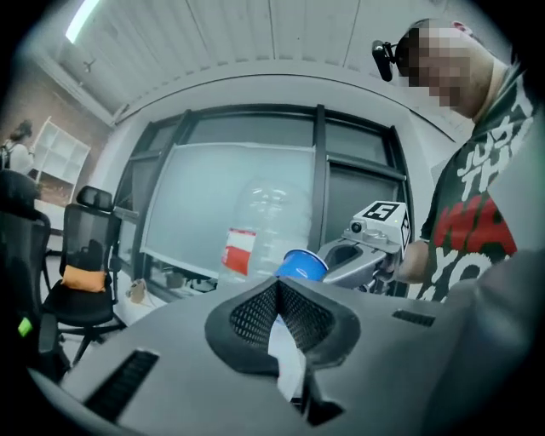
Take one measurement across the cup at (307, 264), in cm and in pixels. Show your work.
Actual span ~ 5.5 cm
Edge pixels: (283, 261), (327, 268)
Span in pixels = sqrt((327 - 283)**2 + (268 - 261)**2) = 45 px
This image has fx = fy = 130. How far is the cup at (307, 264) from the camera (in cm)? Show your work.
Depth = focal length * actual span / span in pixels = 130 * 5.5 / 45 = 15.9 cm
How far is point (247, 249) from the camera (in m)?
0.29
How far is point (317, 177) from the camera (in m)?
0.93
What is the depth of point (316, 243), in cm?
83.9
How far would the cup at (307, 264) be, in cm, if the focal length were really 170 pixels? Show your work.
Depth = focal length * actual span / span in pixels = 170 * 5.5 / 45 = 20.8 cm
